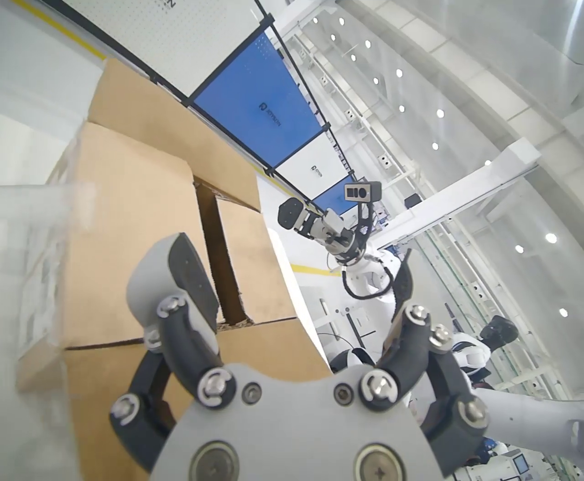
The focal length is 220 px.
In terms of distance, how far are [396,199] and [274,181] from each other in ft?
22.325

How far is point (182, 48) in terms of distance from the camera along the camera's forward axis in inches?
68.73

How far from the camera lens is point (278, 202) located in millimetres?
3249

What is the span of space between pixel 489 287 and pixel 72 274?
10.755 metres

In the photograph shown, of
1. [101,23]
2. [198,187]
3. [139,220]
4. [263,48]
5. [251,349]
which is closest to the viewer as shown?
[139,220]

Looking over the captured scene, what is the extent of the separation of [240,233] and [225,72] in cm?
239.4

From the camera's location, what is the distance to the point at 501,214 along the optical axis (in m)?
7.973

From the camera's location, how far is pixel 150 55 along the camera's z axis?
1.692m

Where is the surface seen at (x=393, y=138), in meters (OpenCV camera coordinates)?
(3.918, -4.191, 8.854)

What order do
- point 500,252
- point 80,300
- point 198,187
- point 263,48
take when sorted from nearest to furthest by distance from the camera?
point 80,300, point 198,187, point 263,48, point 500,252

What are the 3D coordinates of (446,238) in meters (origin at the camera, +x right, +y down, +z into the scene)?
(5.999, -0.078, 8.699)

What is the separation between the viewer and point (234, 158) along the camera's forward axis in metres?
0.453

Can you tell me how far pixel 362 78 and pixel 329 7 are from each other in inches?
126.58

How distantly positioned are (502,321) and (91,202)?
2.252 metres

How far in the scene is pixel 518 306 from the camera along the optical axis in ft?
23.960

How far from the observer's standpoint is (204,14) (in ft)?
5.238

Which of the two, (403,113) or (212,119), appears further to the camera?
(403,113)

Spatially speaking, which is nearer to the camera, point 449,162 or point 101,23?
point 101,23

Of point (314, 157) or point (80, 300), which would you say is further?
point (314, 157)

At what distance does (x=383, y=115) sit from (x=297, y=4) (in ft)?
19.017

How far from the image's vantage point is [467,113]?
7240 millimetres

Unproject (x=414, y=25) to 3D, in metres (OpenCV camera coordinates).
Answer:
(4.254, -7.946, 7.364)

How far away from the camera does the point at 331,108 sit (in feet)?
30.204
